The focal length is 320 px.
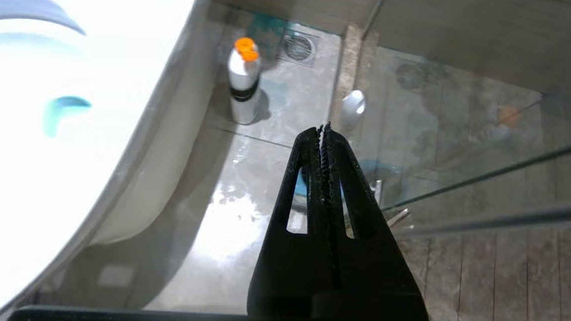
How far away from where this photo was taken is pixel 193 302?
686 mm

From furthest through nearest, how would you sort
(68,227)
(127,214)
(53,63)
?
(127,214)
(53,63)
(68,227)

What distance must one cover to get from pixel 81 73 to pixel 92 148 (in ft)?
0.744

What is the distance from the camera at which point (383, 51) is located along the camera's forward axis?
870 millimetres

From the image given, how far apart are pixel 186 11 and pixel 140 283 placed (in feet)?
1.839

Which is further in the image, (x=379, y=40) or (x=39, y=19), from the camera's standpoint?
(x=379, y=40)

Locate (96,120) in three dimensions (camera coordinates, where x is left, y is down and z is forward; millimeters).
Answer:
(207, -44, 353)

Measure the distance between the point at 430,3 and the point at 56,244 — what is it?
80.2 centimetres

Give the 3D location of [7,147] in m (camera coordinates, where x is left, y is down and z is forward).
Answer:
(0.421, -0.020, 0.488)

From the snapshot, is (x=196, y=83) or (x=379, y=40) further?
(x=379, y=40)

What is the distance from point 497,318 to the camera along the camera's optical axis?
0.723 meters

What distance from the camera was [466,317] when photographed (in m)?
0.716

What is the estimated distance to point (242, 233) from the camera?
73.4 centimetres

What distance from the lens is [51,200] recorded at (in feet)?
1.068

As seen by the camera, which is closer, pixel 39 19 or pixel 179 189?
pixel 39 19

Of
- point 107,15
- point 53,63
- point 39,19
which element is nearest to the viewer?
point 107,15

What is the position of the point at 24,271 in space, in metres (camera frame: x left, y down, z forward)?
(0.245, 0.105, 0.305)

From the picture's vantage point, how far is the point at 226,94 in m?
0.822

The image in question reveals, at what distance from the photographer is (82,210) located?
327 mm

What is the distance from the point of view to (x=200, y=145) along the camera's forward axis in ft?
2.553

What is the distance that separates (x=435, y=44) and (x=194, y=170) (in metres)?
0.684

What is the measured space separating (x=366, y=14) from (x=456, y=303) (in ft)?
2.366

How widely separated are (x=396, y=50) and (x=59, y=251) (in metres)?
0.853
